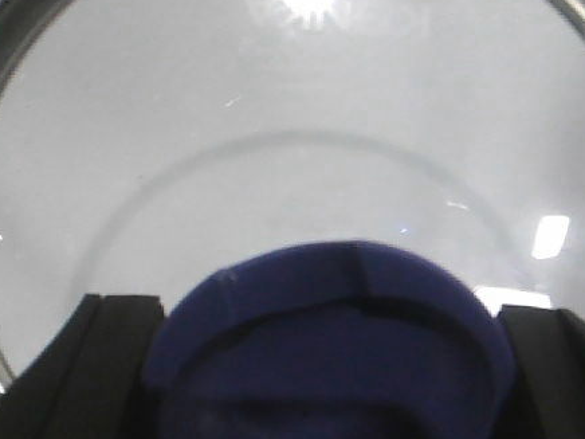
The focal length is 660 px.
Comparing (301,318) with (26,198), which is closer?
(301,318)

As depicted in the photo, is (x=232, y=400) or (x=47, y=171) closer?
(x=232, y=400)

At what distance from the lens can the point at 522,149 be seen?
0.218 m

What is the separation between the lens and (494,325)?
89mm

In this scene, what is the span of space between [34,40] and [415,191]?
0.127m

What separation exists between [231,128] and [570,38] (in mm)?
116

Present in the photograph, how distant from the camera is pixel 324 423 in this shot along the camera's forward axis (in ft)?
0.299

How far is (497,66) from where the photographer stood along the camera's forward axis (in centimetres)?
21.2

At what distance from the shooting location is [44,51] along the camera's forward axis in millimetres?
213

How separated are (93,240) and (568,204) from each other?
6.37 inches

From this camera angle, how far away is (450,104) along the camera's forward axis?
0.215 meters

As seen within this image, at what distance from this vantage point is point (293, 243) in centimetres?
22.5

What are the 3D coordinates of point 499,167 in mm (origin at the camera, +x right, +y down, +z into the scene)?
(70, -18, 219)

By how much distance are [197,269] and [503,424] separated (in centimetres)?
14.7

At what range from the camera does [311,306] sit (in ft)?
0.285

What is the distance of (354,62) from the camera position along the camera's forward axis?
0.212 metres

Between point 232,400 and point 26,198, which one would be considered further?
point 26,198

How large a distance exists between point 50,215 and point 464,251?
14.0 cm

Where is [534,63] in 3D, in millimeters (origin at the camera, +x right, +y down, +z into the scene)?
(80, -51, 212)

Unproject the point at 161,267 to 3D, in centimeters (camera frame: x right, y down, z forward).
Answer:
(-4.4, 1.6, 22.7)

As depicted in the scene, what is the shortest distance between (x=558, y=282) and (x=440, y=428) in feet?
0.503
